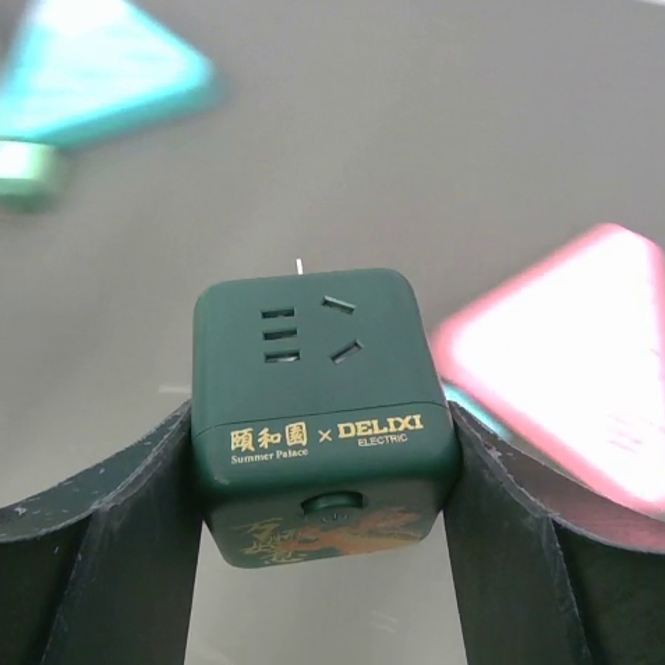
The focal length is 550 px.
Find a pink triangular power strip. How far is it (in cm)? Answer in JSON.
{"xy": [568, 352], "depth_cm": 29.4}
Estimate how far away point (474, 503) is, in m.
0.109
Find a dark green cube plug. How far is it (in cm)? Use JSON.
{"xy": [329, 453], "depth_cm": 11.2}
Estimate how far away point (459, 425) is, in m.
0.124
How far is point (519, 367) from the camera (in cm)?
28.8
